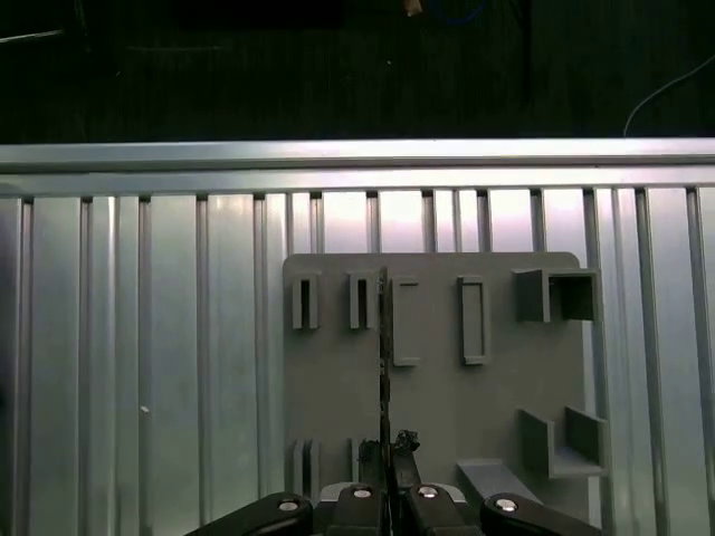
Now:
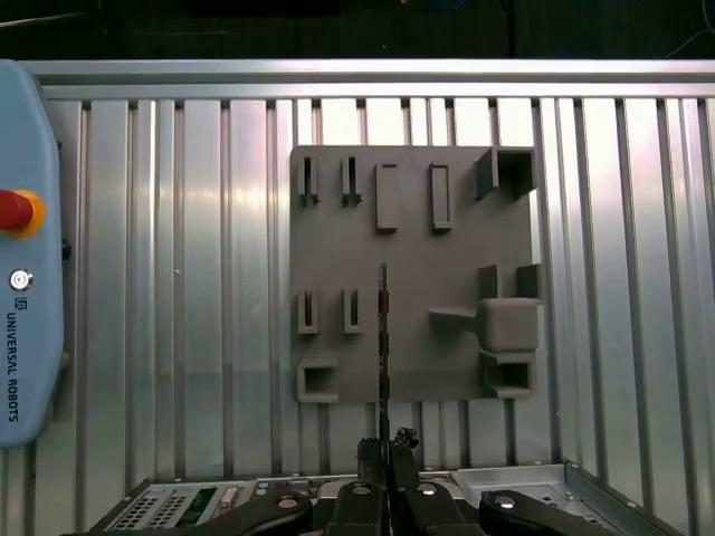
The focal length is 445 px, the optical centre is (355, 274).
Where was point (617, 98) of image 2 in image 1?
[688, 187]
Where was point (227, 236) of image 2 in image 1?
[205, 369]
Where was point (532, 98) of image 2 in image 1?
[584, 188]
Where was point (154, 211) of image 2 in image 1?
[114, 336]
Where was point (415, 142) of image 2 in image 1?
[439, 247]
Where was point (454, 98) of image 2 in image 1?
[488, 189]
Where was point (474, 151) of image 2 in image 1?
[514, 259]
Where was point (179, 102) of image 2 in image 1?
[144, 196]
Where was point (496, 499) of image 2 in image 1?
on the gripper
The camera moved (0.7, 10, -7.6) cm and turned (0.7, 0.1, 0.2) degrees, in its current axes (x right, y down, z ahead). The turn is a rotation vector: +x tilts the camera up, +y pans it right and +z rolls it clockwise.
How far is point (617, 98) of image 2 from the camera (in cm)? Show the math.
Same point in image 1: (688, 187)
Lens distortion: small
Without the rotation = (688, 187) rotated by (-0.7, -0.1, -0.2) degrees = (686, 192)
Parallax in y = 192 - 98 = 94 px
Pixels from centre = 192 - 274 = -82 px
Depth = (focal length * move down - pixels from centre * move ahead) / parallax = (445 * 10 - (-82) * (-7.6)) / 94 = (4450 - 623.2) / 94 = 3826.8 / 94 = 40.7 cm
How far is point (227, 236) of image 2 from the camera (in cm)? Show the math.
Same point in image 1: (205, 369)
Lens distortion: small
Without the rotation = (205, 369) rotated by (-0.7, -0.1, -0.2) degrees = (204, 375)
Parallax in y = 375 - 236 = 139 px
Pixels from centre = 375 - 274 = 101 px
Depth = (focal length * move down - pixels from centre * move ahead) / parallax = (445 * 10 - 101 * (-7.6)) / 139 = (4450 - (-767.6)) / 139 = 5217.6 / 139 = 37.5 cm
